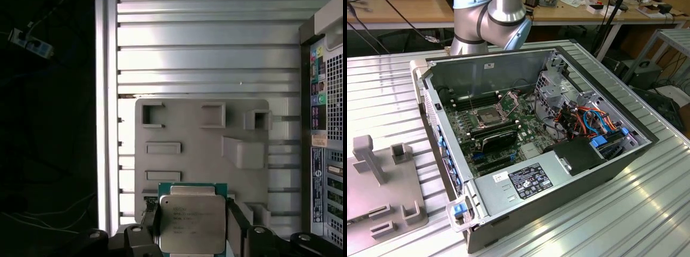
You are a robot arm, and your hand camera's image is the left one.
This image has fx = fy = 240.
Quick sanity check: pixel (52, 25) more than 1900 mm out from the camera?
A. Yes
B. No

B

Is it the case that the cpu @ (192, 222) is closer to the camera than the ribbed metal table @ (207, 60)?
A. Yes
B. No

A

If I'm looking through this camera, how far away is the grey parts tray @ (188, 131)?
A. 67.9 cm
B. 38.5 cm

B

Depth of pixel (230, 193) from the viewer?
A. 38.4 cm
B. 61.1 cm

A

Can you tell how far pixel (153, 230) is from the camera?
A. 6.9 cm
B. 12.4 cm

B

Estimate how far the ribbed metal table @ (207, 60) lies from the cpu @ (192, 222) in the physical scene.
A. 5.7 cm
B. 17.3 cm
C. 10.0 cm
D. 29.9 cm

D

